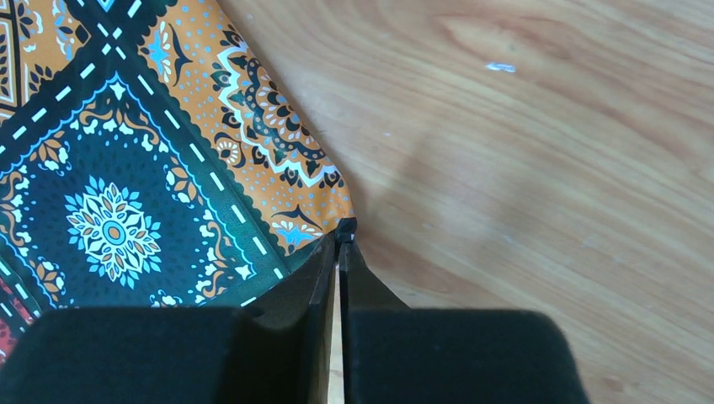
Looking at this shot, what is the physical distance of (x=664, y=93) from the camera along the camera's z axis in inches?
4.87

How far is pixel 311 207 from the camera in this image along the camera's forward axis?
148 millimetres

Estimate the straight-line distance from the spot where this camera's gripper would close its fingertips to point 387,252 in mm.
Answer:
21

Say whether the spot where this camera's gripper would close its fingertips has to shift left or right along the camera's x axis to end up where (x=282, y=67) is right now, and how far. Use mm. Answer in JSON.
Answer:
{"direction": "left", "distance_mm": 22}

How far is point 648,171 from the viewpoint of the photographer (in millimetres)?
131

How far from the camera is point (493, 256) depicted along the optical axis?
0.147 metres

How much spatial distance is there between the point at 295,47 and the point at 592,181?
0.404ft

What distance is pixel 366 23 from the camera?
132 millimetres

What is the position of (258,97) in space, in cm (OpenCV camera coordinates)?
(-3.7, -4.0, 14.0)

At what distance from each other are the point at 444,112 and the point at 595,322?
10.7cm

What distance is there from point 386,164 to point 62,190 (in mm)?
148

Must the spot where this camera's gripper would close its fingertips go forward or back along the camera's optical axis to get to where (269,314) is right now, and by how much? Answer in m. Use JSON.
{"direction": "back", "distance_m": 0.076}

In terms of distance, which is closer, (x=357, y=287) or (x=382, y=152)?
(x=357, y=287)

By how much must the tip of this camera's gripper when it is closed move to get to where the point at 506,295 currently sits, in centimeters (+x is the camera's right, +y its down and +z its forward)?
(7.0, 2.1, 0.2)

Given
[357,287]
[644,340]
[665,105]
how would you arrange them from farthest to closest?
[644,340] > [665,105] > [357,287]

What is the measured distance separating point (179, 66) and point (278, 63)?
39 millimetres

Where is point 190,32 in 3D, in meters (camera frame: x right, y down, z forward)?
(-0.062, -0.064, 0.137)

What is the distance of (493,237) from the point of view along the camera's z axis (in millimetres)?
145

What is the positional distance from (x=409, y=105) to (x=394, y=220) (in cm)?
4.6

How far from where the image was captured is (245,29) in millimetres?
139

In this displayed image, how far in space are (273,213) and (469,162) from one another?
8.1cm

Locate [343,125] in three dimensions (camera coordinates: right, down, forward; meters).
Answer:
(-0.004, -0.029, 0.143)

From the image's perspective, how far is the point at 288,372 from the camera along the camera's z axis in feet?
0.174

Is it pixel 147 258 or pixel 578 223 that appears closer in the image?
pixel 578 223

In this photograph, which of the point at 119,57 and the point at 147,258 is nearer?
the point at 119,57

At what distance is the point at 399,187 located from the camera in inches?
5.75

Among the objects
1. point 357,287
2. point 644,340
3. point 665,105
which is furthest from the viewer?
point 644,340
